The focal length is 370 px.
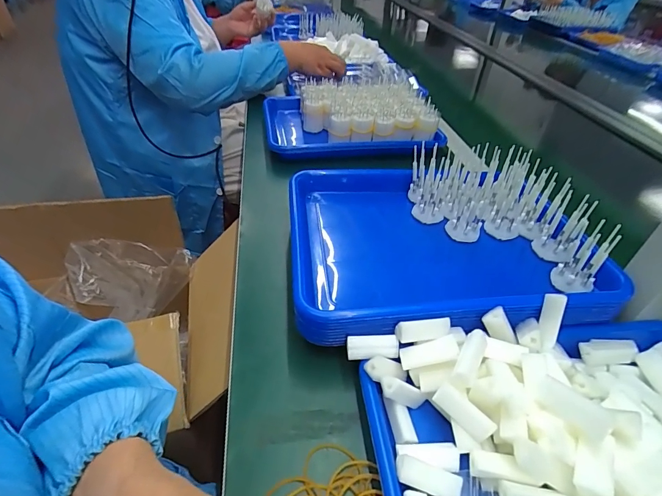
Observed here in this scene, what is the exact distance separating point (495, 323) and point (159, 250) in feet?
1.967

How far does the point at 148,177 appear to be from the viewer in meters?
1.028

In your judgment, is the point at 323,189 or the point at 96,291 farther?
the point at 96,291

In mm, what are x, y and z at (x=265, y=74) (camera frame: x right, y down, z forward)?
(-150, -400, 844)

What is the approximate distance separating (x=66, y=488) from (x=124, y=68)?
905mm

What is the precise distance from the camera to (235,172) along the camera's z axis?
3.366 feet

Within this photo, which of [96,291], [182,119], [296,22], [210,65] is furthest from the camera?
[296,22]

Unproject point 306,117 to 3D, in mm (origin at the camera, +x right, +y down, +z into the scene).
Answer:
(-49, -263, 743)

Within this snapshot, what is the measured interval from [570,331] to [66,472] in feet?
1.348

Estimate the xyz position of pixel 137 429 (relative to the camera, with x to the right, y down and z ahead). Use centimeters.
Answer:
(-11.4, 10.7, 21.7)

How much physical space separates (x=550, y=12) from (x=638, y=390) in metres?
1.991

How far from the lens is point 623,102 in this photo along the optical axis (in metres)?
1.381

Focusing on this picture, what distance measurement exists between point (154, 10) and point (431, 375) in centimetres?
90.5

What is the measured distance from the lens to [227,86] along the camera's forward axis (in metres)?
0.800

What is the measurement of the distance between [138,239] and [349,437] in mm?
533

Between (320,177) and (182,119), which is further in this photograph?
(182,119)

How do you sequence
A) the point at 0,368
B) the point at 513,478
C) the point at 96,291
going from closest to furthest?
the point at 0,368 < the point at 513,478 < the point at 96,291

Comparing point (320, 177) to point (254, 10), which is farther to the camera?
point (254, 10)

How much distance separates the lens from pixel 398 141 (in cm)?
65.1

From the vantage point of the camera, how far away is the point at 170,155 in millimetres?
974

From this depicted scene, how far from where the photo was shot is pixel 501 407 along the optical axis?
27.5 cm

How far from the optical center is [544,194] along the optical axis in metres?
0.437

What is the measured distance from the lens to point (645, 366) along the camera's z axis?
0.346m
